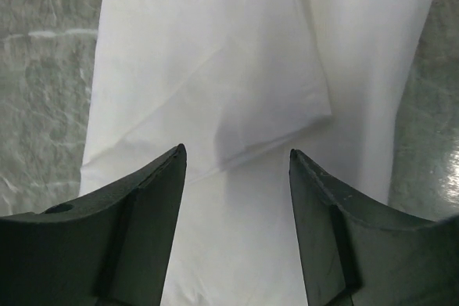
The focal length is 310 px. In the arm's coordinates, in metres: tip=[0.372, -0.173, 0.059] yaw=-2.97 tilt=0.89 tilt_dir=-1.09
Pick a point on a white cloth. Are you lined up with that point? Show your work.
White cloth: pixel (254, 45)
Where the gripper would land if lowered vertically: (266, 145)
Error right in the picture ≈ -0.008 m
Error up in the picture ≈ 0.061 m
Picture right, in the arm's axes = (cos(yaw), sin(yaw)) = (cos(-2.97), sin(-2.97)) = (-0.985, -0.171)
Picture up, in the arm's axes = (-sin(yaw), cos(yaw)) = (0.171, -0.985)
Move = error right × picture right + error up × picture up = -0.008 × (-0.985, -0.171) + 0.061 × (0.171, -0.985) = (0.018, -0.059) m
Target = tip + move = (0.372, -0.173) + (0.018, -0.059) = (0.390, -0.232) m
Distance to move = √(0.018² + (-0.059)²) = 0.062 m
Lined up (within 0.02 m)? 0.062 ≥ 0.02, so no
